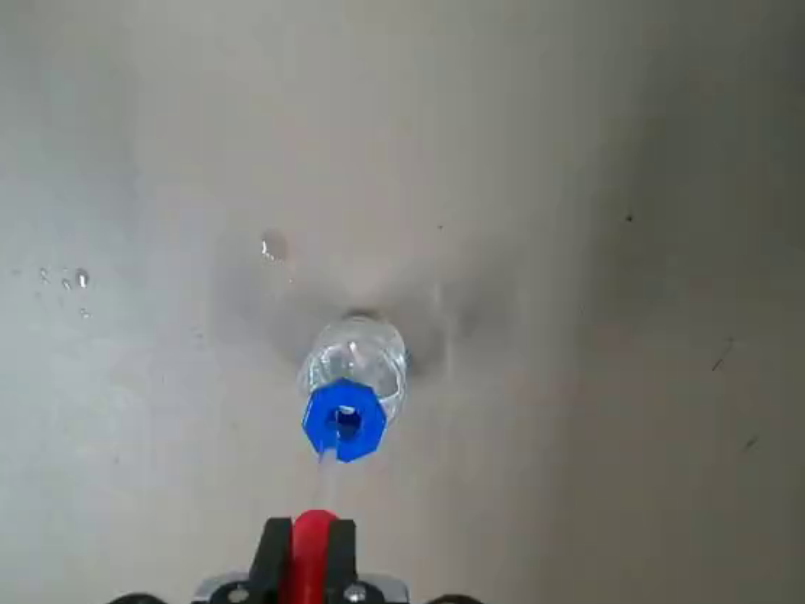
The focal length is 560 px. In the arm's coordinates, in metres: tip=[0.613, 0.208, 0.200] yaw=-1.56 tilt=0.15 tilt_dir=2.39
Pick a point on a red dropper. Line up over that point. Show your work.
Red dropper: pixel (309, 556)
Going straight down, the gripper lands at: (347, 426)
Error right in the picture ≈ 0.001 m
Error up in the picture ≈ 0.004 m
Picture right, in the arm's axes = (cos(yaw), sin(yaw)) = (cos(-1.56), sin(-1.56)) = (0.011, -1.000)
Picture up, in the arm's axes = (-sin(yaw), cos(yaw)) = (1.000, 0.011)
Move = error right × picture right + error up × picture up = 0.001 × (0.011, -1.000) + 0.004 × (1.000, 0.011) = (0.004, -0.001) m
Goal = tip + move = (0.613, 0.208) + (0.004, -0.001) = (0.617, 0.207) m
Length of the move = √(0.004² + (-0.001)²) = 0.004 m
Already lined up (within 0.02 m)? 0.004 < 0.02, so yes
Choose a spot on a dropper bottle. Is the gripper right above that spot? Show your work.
Dropper bottle: pixel (352, 380)
Going straight down, the gripper lands at: (347, 426)
Error right in the picture ≈ 0.002 m
Error up in the picture ≈ 0.019 m
Picture right, in the arm's axes = (cos(yaw), sin(yaw)) = (cos(-1.56), sin(-1.56)) = (0.011, -1.000)
Picture up, in the arm's axes = (-sin(yaw), cos(yaw)) = (1.000, 0.011)
Move = error right × picture right + error up × picture up = 0.002 × (0.011, -1.000) + 0.019 × (1.000, 0.011) = (0.019, -0.002) m
Goal = tip + move = (0.613, 0.208) + (0.019, -0.002) = (0.632, 0.206) m
Length of the move = √(0.019² + (-0.002)²) = 0.019 m
Lined up (within 0.02 m)? 0.019 < 0.02, so yes
